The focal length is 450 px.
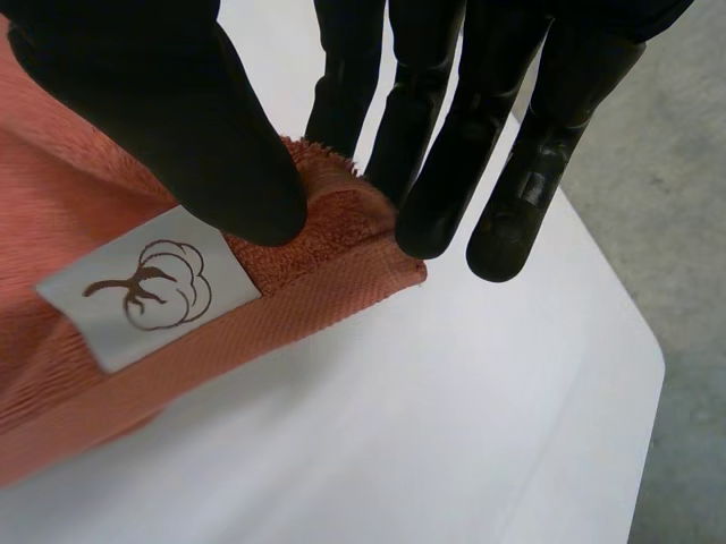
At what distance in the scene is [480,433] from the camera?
13.40 inches

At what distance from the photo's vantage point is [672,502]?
744 mm

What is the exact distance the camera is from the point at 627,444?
0.484m

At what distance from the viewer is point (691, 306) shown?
62.2cm

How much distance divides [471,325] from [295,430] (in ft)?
0.624

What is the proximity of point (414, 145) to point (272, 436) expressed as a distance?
0.172 m

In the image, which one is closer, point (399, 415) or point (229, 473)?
point (229, 473)

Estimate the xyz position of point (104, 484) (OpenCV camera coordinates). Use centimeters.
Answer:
(-10.6, 9.0, 18.5)

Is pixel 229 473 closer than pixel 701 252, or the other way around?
pixel 229 473

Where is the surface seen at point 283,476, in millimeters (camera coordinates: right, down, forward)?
(-40, 110, 234)

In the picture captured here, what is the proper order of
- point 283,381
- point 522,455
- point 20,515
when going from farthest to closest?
point 522,455 → point 283,381 → point 20,515

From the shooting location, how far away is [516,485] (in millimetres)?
346

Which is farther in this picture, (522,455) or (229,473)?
(522,455)

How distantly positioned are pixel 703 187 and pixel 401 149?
23.57 inches

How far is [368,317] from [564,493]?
9.50 inches

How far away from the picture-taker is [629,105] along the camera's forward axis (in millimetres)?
580

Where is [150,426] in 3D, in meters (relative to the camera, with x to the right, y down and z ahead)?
(-0.096, 0.073, 0.203)

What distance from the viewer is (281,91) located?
1.180 feet

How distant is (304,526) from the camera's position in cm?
23.0

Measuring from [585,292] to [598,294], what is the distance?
0.123 ft

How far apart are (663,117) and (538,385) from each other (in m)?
0.403

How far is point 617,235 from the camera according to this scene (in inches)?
25.46

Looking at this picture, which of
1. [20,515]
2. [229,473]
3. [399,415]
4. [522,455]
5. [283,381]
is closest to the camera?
[20,515]
